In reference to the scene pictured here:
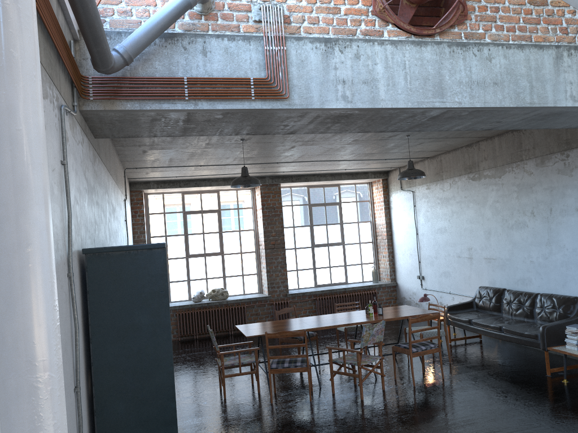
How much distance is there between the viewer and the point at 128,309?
3555 millimetres

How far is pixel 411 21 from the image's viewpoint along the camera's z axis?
5302 millimetres

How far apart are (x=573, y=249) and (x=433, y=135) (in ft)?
9.65

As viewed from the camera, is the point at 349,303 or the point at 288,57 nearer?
the point at 288,57

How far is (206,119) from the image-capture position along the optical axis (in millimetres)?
4691

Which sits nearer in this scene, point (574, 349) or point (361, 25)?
point (361, 25)

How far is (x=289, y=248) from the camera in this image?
544 inches

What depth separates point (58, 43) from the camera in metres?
3.02

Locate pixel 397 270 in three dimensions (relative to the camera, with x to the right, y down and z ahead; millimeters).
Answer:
(2955, 1481, 13612)

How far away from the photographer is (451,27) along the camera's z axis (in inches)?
202

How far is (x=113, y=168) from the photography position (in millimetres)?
7388

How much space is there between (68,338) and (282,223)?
10.2 metres

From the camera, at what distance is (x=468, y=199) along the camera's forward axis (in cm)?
1034

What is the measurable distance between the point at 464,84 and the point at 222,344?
26.9ft

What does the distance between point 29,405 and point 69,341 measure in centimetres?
196

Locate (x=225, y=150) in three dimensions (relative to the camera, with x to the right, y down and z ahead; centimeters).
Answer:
(-113, -117, 890)

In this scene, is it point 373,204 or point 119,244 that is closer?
point 119,244

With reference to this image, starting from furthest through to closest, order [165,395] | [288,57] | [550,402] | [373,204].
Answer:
1. [373,204]
2. [550,402]
3. [288,57]
4. [165,395]

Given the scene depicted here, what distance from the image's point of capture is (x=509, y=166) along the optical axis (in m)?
9.09

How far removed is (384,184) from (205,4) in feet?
33.1

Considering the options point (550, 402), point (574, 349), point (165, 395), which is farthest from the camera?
point (574, 349)

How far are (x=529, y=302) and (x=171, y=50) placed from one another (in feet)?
23.1

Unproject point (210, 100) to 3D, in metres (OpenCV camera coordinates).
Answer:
(-0.68, -1.00, 4.33)
